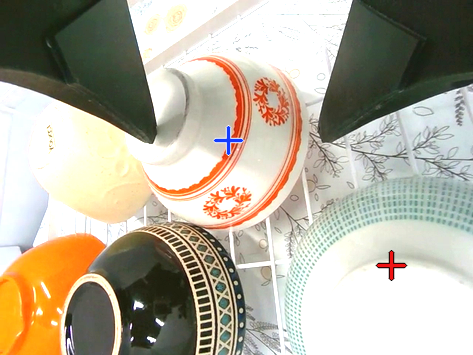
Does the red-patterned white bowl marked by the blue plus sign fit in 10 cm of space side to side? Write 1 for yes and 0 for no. 1
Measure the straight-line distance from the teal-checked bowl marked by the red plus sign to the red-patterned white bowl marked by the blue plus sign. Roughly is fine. 8 cm.
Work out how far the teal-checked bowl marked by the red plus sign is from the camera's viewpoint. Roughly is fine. 8 cm.
